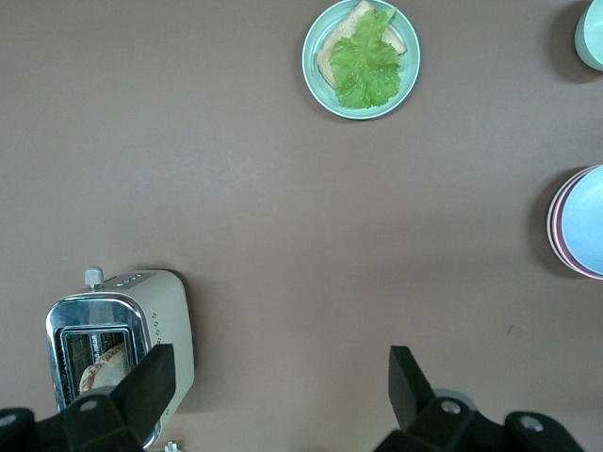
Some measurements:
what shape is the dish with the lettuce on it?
round

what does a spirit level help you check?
whether a surface is level

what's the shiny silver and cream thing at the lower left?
it's a toaster.

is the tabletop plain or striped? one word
plain

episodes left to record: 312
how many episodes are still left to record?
there are 312 episodes left to record.

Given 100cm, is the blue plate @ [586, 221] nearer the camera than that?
Yes

